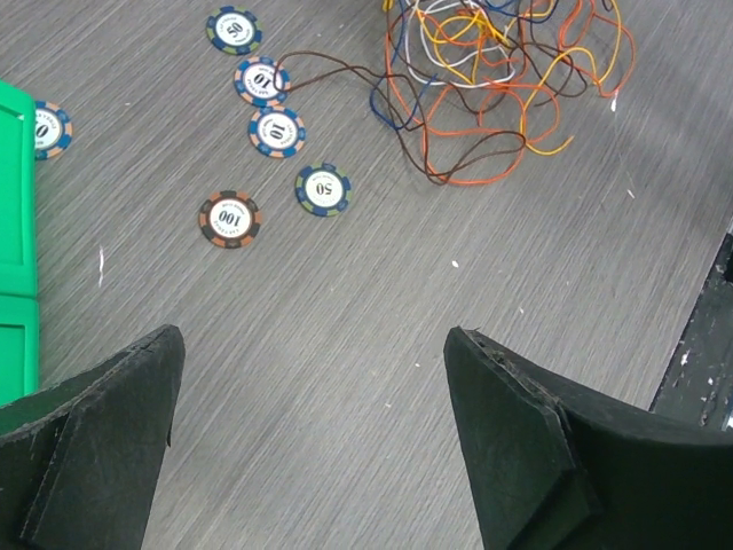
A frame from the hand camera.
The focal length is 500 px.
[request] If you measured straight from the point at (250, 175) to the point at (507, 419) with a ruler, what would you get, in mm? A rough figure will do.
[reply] The Euclidean distance from the point at (250, 175) to the point at (507, 419) measures 276 mm.
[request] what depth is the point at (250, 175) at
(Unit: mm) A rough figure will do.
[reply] The depth of the point at (250, 175) is 337 mm.
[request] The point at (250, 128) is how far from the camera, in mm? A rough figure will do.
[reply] The point at (250, 128) lies at roughly 343 mm from the camera.
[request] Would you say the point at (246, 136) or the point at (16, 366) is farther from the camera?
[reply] Measured from the camera, the farther of the point at (246, 136) and the point at (16, 366) is the point at (246, 136).
